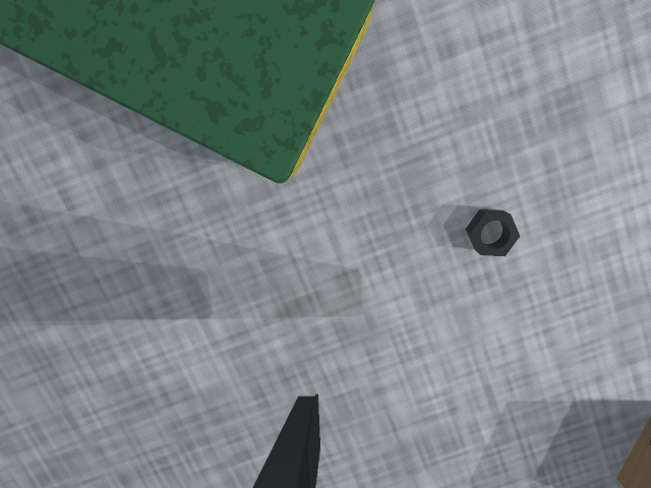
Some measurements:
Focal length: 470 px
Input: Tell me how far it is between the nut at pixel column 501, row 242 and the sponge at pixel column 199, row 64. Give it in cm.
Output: Close to 12.0 cm.
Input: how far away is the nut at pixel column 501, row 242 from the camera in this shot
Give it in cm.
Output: Approximately 17.4 cm.
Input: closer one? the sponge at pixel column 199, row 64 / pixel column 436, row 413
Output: The sponge at pixel column 199, row 64.
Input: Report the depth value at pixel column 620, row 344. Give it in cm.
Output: Depth: 18.7 cm.
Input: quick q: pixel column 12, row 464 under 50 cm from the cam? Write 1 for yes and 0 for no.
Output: 1
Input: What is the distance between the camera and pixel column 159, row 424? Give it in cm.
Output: 20.2 cm.
